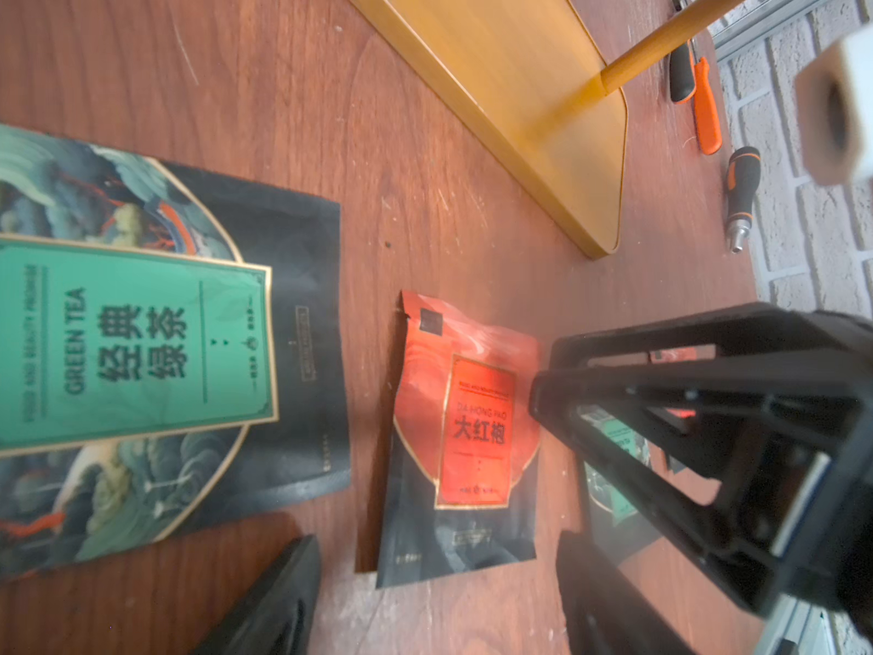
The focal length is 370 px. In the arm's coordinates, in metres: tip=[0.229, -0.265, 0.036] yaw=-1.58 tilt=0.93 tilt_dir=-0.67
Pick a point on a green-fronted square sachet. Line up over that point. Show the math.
Green-fronted square sachet: at (125, 344)
Spot straight below the gripper: (389, 528)
Error right in the image ≈ -0.068 m
Error up in the image ≈ 0.045 m
Image right, in the arm's axes = (cos(yaw), sin(yaw)) = (cos(-1.58), sin(-1.58)) = (-0.009, -1.000)
Image up, in the arm's axes = (-sin(yaw), cos(yaw)) = (1.000, -0.009)
Move = error right * image right + error up * image up = -0.068 * (-0.009, -1.000) + 0.045 * (1.000, -0.009) = (0.046, 0.068) m
New position = tip + move = (0.229, -0.265) + (0.046, 0.068) = (0.275, -0.197) m
Length of the move = sqrt(0.046^2 + 0.068^2) = 0.082 m
Already lined up (within 0.02 m)? 0.082 >= 0.02, so no
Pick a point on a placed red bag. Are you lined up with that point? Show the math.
Placed red bag: at (461, 478)
Spot straight below the gripper: (389, 528)
Error right in the image ≈ 0.030 m
Error up in the image ≈ 0.011 m
Image right, in the arm's axes = (cos(yaw), sin(yaw)) = (cos(-1.58), sin(-1.58)) = (-0.009, -1.000)
Image up, in the arm's axes = (-sin(yaw), cos(yaw)) = (1.000, -0.009)
Move = error right * image right + error up * image up = 0.030 * (-0.009, -1.000) + 0.011 * (1.000, -0.009) = (0.011, -0.030) m
New position = tip + move = (0.229, -0.265) + (0.011, -0.030) = (0.240, -0.295) m
Length of the move = sqrt(0.011^2 + (-0.030)^2) = 0.032 m
Lined up (within 0.02 m)? 0.032 >= 0.02, so no
